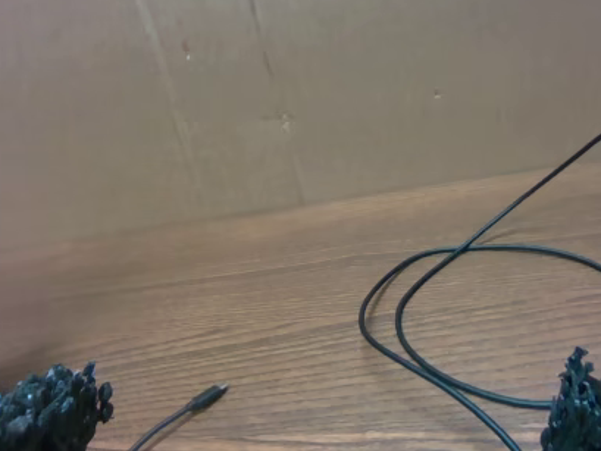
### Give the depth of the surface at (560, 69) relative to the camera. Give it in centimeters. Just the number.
52.6

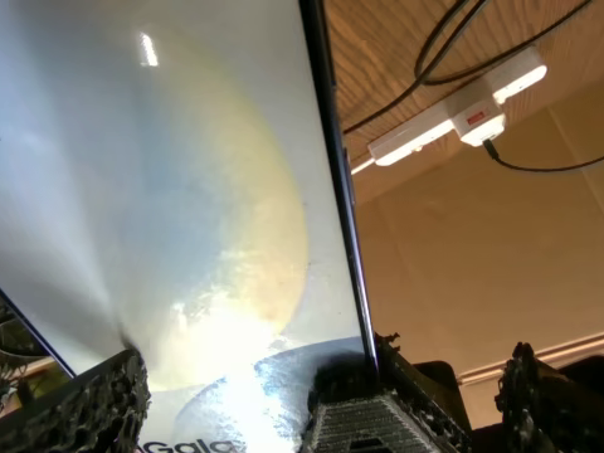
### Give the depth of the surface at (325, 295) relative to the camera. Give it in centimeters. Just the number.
8.3

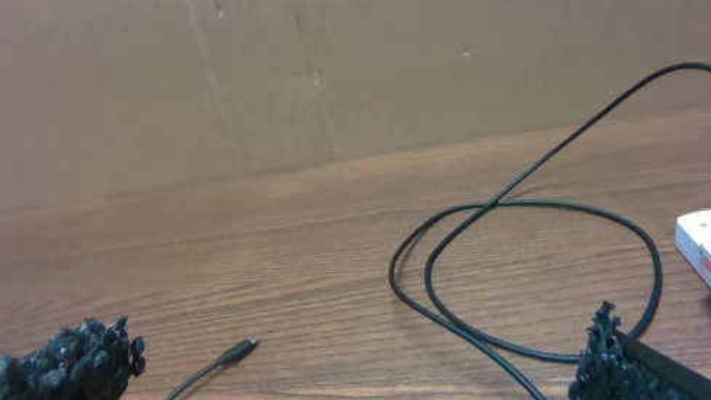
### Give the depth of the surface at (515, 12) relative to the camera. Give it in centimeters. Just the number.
53.8

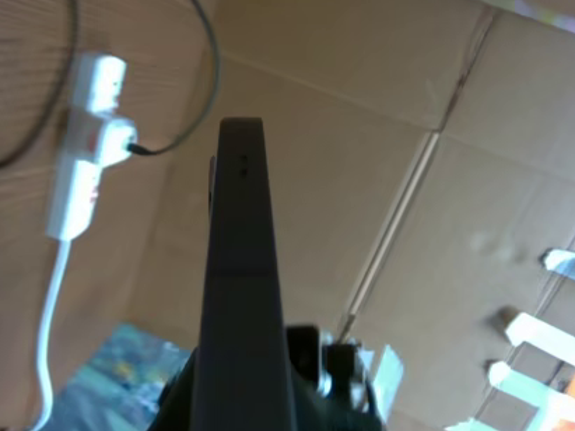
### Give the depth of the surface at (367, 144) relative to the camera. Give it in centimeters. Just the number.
83.8

